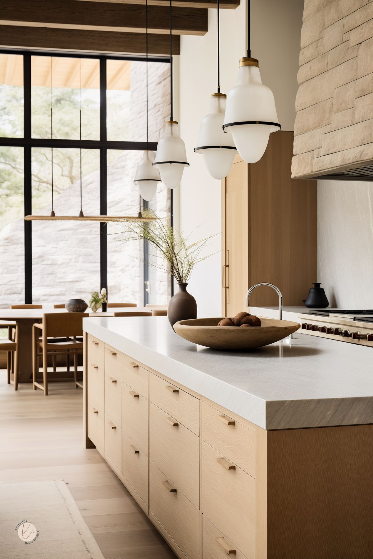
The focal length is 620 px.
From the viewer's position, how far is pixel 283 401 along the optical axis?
1451mm

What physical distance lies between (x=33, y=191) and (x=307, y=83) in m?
4.79

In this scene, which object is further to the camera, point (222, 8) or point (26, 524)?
point (222, 8)

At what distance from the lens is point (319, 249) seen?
528 cm

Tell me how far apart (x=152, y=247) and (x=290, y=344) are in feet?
17.7

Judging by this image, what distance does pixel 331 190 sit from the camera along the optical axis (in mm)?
5051

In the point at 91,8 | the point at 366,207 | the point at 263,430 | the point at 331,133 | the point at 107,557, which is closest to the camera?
the point at 263,430

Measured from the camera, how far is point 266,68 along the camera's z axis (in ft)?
17.3

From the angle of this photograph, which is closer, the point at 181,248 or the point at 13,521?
the point at 13,521

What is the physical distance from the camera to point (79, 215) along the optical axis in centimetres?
679

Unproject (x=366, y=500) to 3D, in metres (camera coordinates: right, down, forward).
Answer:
(0.45, 0.55, 1.53)

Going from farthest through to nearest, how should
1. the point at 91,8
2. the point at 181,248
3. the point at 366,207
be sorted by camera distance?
the point at 91,8, the point at 181,248, the point at 366,207

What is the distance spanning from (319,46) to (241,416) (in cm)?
270

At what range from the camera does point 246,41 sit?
5.28 metres

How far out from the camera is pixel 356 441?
1.53 m

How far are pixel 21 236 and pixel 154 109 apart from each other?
2360 millimetres

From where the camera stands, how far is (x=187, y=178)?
7.34 metres

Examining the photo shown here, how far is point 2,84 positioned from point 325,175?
5160 mm

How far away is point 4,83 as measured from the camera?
7.57 metres

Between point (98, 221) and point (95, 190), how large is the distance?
510 millimetres

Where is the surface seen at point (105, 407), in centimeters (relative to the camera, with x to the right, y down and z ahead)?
(-47, 73, 354)

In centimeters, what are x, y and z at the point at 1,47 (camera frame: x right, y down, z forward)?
(-226, -284, 751)

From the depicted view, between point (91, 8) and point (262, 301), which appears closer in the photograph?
point (262, 301)
